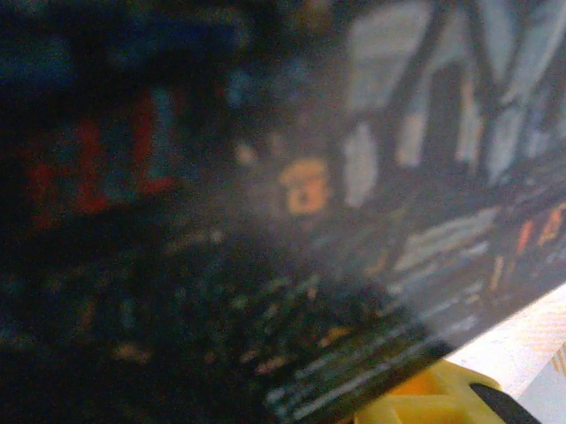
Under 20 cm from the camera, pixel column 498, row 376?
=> no
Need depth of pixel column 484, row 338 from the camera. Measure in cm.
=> approximately 30.1 cm
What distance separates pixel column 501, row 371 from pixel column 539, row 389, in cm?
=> approximately 22.3 cm
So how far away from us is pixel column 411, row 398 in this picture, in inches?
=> approximately 2.2 in
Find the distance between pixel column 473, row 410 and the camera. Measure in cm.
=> approximately 5.5 cm
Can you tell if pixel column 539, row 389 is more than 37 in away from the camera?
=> no
